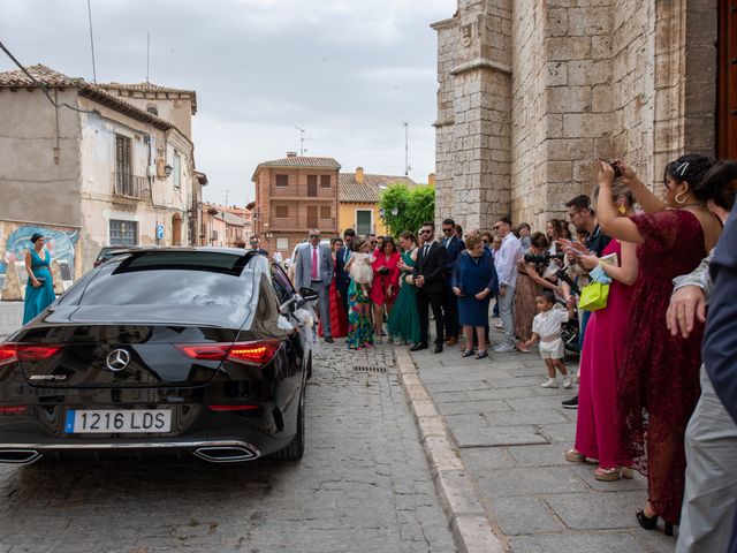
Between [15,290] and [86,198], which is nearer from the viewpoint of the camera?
[15,290]

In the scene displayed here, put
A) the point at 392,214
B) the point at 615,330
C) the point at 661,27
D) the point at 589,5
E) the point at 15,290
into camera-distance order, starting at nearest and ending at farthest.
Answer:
the point at 615,330 < the point at 661,27 < the point at 589,5 < the point at 15,290 < the point at 392,214

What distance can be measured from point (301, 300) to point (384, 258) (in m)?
5.13

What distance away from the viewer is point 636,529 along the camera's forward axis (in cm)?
318

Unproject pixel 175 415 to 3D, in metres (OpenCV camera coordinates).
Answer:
(-1.04, 0.75, 3.46)

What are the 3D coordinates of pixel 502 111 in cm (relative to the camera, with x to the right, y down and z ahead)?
(293, -360, 1394)

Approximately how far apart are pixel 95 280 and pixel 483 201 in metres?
10.5

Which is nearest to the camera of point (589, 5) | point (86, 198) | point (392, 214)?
point (589, 5)

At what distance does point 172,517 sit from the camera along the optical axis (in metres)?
3.52

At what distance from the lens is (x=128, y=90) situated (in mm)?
41125

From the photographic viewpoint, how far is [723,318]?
1.44 meters

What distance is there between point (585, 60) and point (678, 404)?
850cm

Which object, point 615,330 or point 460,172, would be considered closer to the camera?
point 615,330

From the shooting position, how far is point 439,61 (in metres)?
22.0

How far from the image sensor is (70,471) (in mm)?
4199

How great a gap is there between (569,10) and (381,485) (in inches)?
350

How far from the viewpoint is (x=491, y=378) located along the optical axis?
7.13m

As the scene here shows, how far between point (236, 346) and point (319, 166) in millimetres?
66794

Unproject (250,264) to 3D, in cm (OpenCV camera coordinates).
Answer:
(-90, -9, 486)

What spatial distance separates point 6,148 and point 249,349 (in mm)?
28152

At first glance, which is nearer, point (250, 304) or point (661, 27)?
point (250, 304)

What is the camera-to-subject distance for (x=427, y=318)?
386 inches

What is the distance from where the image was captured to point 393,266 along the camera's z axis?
10852mm
